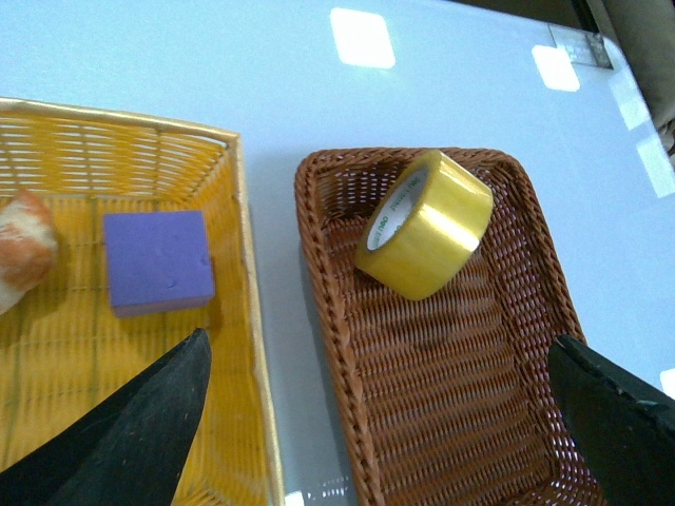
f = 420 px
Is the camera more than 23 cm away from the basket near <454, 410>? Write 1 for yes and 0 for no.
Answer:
1
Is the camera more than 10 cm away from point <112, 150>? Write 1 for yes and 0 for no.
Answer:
1
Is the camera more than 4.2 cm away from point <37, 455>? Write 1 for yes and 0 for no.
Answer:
1
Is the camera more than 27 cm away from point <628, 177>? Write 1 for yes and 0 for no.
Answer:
1
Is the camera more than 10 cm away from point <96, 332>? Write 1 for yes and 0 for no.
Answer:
1
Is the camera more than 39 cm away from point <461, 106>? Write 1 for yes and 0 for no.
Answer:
1
